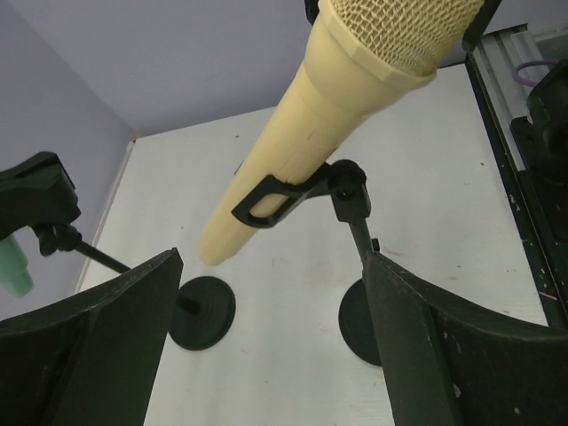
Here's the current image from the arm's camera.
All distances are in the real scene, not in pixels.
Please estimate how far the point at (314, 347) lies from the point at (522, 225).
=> 306 millimeters
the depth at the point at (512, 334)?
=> 63 millimeters
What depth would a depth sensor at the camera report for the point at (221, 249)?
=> 242 millimeters
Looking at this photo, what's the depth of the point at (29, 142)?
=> 598 millimeters
